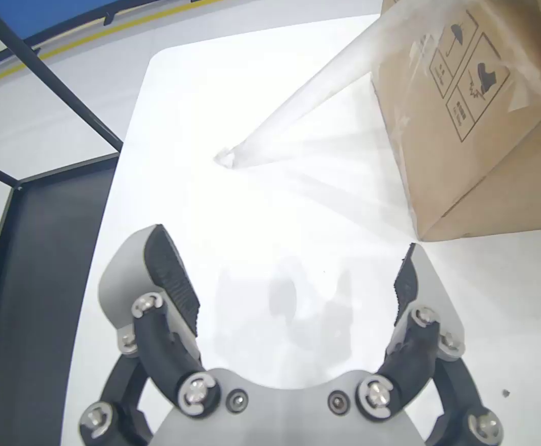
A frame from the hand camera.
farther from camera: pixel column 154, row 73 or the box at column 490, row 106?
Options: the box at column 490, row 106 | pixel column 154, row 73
pixel column 154, row 73
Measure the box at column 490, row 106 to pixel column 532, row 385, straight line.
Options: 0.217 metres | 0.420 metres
0.217 metres
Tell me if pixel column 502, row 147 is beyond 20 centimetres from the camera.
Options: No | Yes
No
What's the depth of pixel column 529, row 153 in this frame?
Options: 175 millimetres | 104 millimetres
104 millimetres
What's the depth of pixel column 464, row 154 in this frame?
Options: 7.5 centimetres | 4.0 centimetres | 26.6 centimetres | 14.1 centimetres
14.1 centimetres
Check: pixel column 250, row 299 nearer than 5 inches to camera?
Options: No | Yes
No
